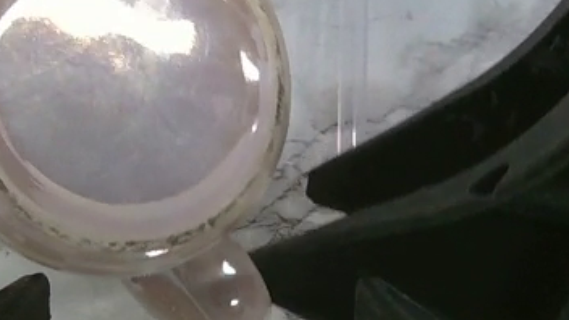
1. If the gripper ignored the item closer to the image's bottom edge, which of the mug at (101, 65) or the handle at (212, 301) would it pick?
The mug
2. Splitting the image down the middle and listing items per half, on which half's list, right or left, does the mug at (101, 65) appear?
Left
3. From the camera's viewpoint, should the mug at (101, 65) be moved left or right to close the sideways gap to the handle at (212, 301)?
Right
